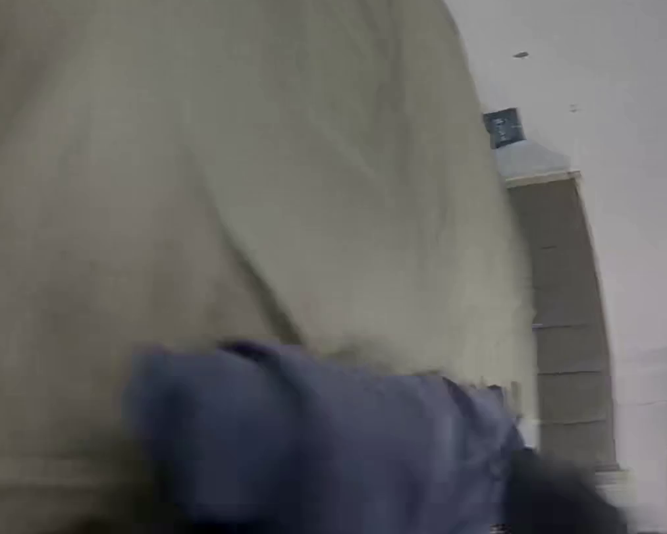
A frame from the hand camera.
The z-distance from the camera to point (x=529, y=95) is 1.068 m.
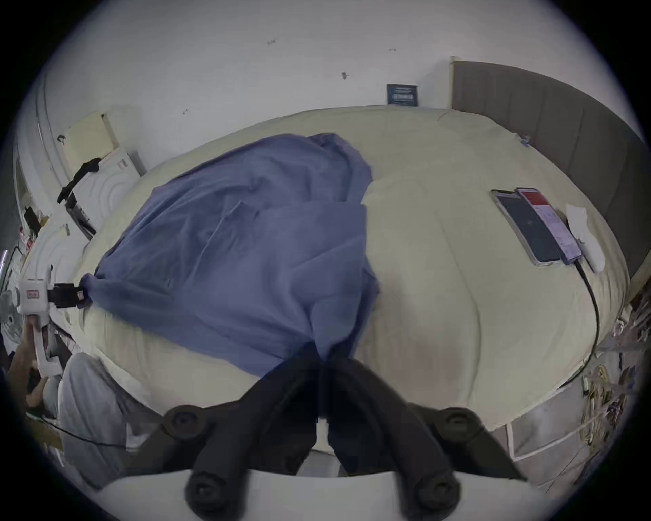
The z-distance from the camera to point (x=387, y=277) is 0.164 m.
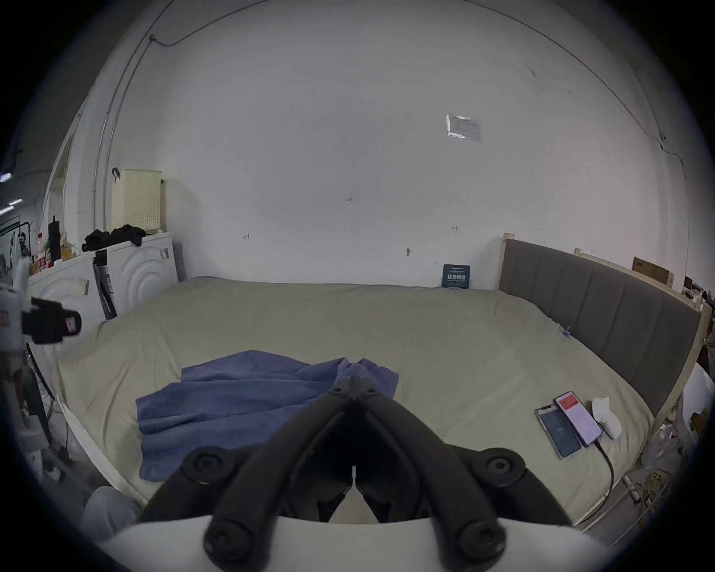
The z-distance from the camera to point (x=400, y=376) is 0.457 m.
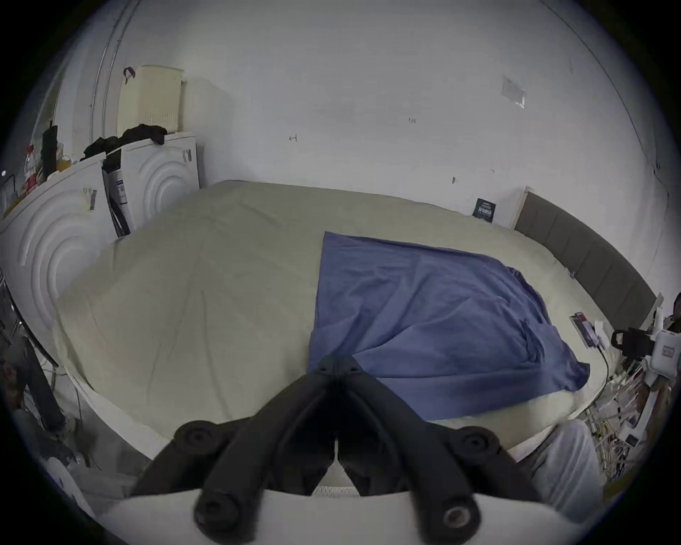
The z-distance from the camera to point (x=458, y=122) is 0.807 m.
